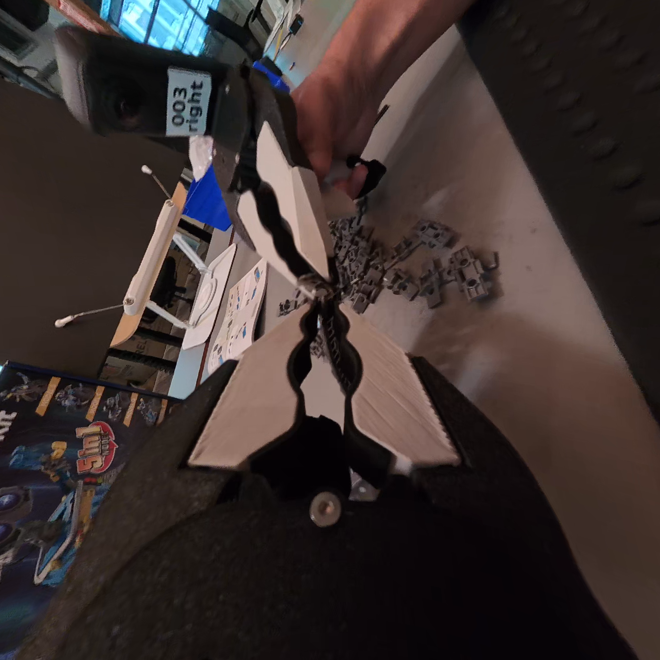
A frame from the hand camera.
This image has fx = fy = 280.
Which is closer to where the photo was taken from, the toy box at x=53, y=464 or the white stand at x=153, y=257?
That would be the toy box.
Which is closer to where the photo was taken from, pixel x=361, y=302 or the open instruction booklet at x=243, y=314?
That would be pixel x=361, y=302.
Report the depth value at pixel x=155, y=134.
The camera is 183 mm from pixel x=155, y=134.
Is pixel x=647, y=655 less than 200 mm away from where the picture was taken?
yes
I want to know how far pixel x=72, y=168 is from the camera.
Roughly 452 mm.
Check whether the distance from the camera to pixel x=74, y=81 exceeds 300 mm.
no
